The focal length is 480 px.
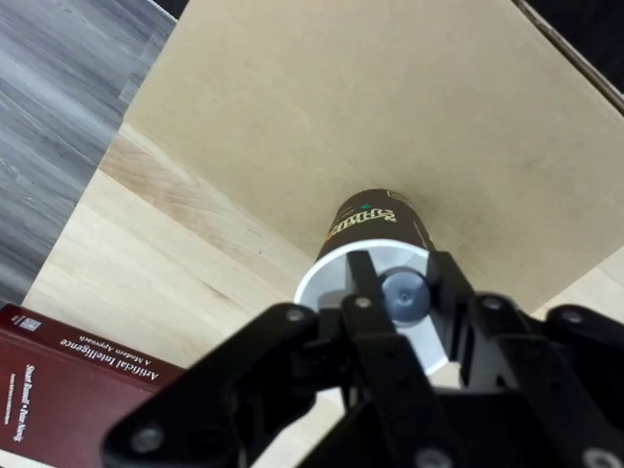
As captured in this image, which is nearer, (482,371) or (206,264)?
(482,371)

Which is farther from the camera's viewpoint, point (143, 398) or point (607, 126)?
point (143, 398)

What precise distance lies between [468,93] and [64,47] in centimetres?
124.7

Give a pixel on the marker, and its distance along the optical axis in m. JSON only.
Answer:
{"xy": [406, 297], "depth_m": 0.161}

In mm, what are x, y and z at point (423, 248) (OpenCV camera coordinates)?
(47, 6, 199)

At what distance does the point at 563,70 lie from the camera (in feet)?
0.93

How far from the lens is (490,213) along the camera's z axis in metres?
0.33

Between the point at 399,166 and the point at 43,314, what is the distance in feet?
1.38

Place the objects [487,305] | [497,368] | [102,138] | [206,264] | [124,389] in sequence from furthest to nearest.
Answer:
[102,138]
[124,389]
[206,264]
[487,305]
[497,368]

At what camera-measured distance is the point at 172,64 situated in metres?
0.30

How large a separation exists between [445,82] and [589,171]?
4.40 inches

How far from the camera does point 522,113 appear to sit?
0.965 ft

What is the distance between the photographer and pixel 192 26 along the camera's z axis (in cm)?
29.0

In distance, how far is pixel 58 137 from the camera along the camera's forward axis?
1.34 m

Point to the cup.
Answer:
[374,221]

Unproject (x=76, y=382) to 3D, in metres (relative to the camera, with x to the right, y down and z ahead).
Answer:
(-0.251, 0.159, 0.510)

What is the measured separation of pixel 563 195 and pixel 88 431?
54.9 centimetres

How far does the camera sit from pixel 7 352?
49.5 cm

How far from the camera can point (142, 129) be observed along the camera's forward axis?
0.32 metres
